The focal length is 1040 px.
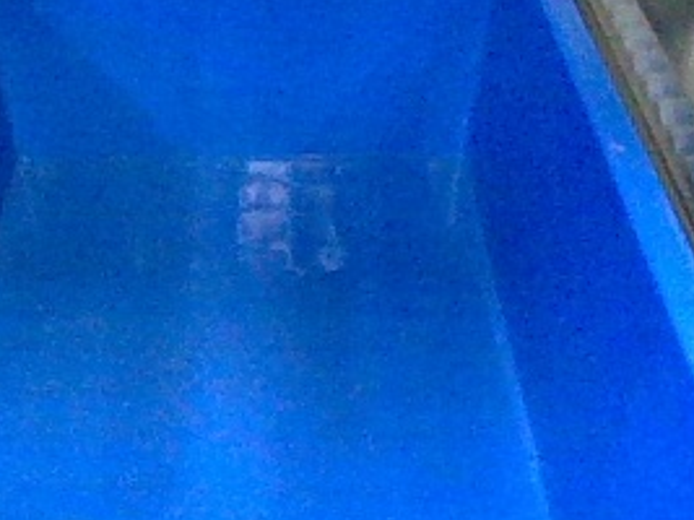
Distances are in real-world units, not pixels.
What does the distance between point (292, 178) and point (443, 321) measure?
0.171m

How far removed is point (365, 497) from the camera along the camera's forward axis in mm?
519

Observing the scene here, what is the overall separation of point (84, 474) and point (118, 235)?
0.654 ft

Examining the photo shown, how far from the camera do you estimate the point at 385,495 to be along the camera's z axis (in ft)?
1.704

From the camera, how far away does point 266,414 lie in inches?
21.99

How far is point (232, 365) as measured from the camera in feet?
1.926

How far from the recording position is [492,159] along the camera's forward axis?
2.183 ft

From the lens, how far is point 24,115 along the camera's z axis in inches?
27.91

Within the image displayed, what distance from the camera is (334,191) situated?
71.9cm

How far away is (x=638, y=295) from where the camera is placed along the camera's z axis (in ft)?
1.405

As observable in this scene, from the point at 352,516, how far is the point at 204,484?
76 mm

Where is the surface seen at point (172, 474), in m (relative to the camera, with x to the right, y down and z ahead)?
(-0.089, 0.110, 0.523)

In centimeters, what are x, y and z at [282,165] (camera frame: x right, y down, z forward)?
(-4.7, -6.7, 73.9)

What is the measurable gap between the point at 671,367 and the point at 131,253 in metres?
0.375

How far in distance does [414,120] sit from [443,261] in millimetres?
118

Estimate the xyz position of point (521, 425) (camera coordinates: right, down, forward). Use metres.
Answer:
(0.091, 0.088, 0.562)

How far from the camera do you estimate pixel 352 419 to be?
0.559 m
